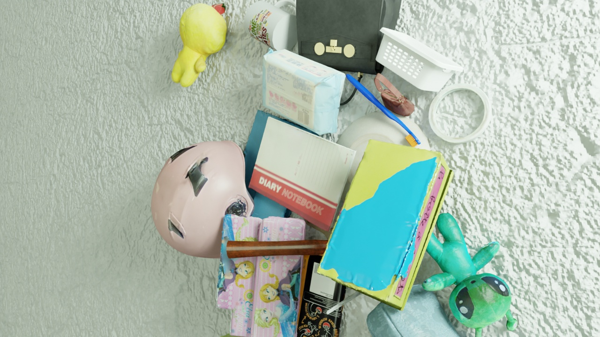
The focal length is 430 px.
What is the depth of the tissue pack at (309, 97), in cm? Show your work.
Edge pixels: (263, 75), (339, 106)
True size ≈ 15.4 cm
Size in pixels = sqrt((339 - 263)^2 + (106 - 75)^2) = 82 px
Depth = focal length * true size / size in pixels = 430 * 15.4 / 82 = 80.8 cm
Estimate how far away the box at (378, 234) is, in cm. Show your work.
Edge pixels: (416, 148), (362, 293)
True size ≈ 22.5 cm
Size in pixels = sqrt((416 - 362)^2 + (293 - 148)^2) = 155 px
Depth = focal length * true size / size in pixels = 430 * 22.5 / 155 = 62.4 cm
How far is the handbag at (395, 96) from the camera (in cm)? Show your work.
Edge pixels: (373, 79), (410, 114)
True size ≈ 8.0 cm
Size in pixels = sqrt((410 - 373)^2 + (114 - 79)^2) = 51 px
Depth = focal length * true size / size in pixels = 430 * 8.0 / 51 = 67.5 cm
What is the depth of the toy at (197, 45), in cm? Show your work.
Edge pixels: (200, 3), (186, 87)
True size ≈ 19.5 cm
Size in pixels = sqrt((200 - 186)^2 + (87 - 3)^2) = 85 px
Depth = focal length * true size / size in pixels = 430 * 19.5 / 85 = 98.6 cm
